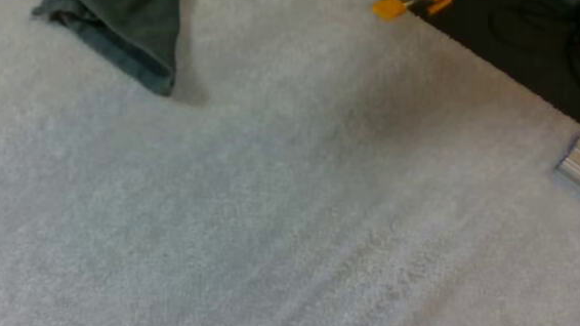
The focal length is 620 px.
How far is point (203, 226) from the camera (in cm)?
50.8
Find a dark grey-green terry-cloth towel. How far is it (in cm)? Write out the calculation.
Pixel: (122, 9)
Endpoints: (61, 22), (177, 32)
Size in pixels = √((177 - 61)² + (32 - 22)²) = 116 px
Actual size ≈ 11.0 cm
Depth = focal length · actual size / size in pixels = 620 · 11.0 / 116 = 58.8 cm
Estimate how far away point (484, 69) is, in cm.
66.6
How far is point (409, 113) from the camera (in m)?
0.613
